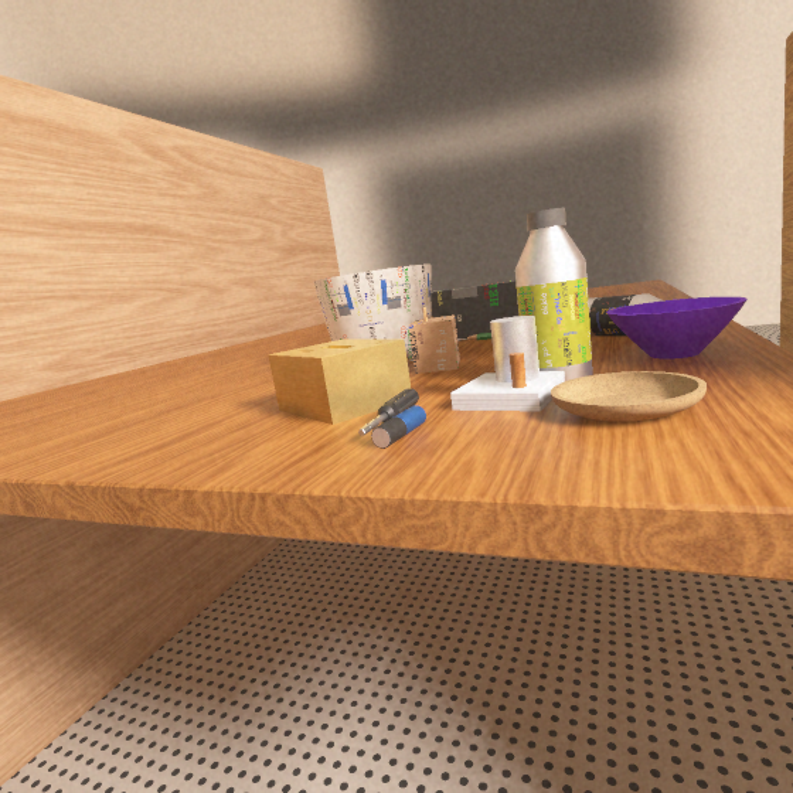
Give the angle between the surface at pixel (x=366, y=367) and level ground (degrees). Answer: 90°
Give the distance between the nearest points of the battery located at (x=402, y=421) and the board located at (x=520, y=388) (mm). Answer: 36 mm
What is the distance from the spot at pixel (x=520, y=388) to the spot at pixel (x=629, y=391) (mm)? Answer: 74 mm
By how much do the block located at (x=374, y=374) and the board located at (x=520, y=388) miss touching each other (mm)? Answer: 53 mm
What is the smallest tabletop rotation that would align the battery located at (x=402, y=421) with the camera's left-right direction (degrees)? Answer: 60°
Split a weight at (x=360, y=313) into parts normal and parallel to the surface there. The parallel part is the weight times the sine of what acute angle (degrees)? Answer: 82°
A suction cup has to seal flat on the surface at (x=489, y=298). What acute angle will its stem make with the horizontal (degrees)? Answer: 0°
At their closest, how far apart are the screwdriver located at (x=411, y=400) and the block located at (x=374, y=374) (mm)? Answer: 9 mm
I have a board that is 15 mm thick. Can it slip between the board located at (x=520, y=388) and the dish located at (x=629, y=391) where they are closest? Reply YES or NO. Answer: NO
